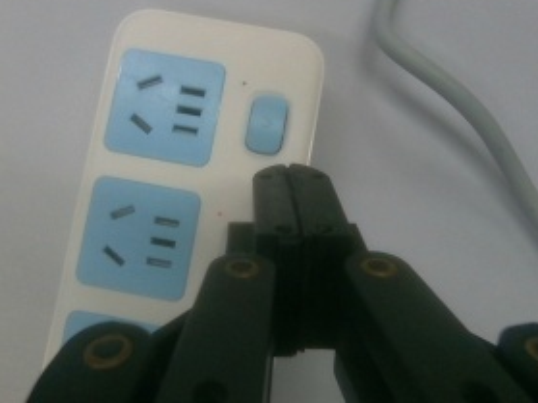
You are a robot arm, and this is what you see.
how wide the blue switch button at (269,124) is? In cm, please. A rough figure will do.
I'd put it at 1 cm.
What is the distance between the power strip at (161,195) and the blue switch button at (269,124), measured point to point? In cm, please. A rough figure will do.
4 cm or so.
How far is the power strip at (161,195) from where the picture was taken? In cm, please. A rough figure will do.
It's 13 cm away.
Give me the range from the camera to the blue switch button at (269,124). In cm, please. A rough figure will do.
The blue switch button at (269,124) sits about 13 cm away.
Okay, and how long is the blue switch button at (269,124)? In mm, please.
It comes to about 19 mm.
